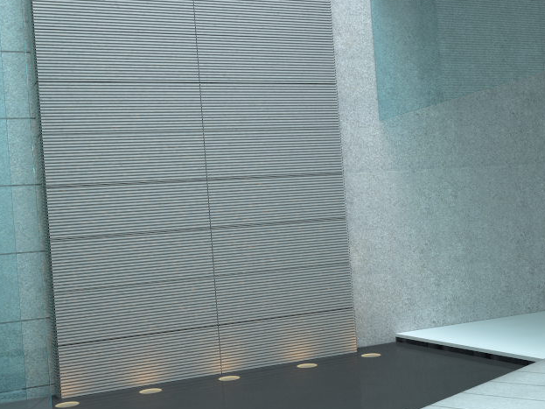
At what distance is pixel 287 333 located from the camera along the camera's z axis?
202 inches

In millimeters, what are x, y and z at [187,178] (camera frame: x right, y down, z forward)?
(-535, -165, 4917)

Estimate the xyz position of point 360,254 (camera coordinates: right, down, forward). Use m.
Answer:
(0.64, 0.36, 5.60)

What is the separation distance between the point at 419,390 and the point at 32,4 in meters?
3.10

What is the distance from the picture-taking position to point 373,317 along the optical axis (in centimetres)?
561

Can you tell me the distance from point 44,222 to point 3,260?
1.88 m

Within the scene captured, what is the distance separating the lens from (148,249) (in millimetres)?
4795

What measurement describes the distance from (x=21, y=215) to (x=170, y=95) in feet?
7.16

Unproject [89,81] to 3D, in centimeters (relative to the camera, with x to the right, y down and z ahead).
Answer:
(-110, -74, 471)

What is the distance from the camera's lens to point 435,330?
5.66 metres

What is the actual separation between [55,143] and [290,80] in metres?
1.61

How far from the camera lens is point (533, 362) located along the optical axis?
4.35 metres

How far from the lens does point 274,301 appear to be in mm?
5097

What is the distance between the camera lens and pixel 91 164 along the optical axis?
4.69m

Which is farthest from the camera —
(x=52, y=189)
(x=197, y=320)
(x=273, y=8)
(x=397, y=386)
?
(x=273, y=8)

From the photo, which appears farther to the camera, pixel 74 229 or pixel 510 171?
pixel 510 171

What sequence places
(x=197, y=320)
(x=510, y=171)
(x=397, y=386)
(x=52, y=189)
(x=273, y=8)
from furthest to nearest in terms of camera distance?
1. (x=510, y=171)
2. (x=273, y=8)
3. (x=197, y=320)
4. (x=52, y=189)
5. (x=397, y=386)

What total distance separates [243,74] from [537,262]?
2915mm

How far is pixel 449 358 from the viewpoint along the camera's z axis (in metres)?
4.82

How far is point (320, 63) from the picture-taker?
5348mm

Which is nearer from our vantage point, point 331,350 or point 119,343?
point 119,343

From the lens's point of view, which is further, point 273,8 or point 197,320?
point 273,8

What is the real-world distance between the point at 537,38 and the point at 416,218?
1.93 meters
